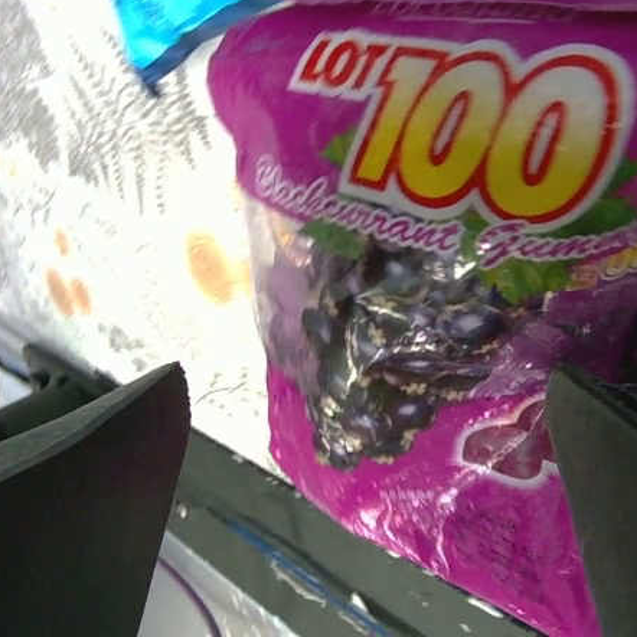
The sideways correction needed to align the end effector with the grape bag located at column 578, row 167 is 0.04 m right.
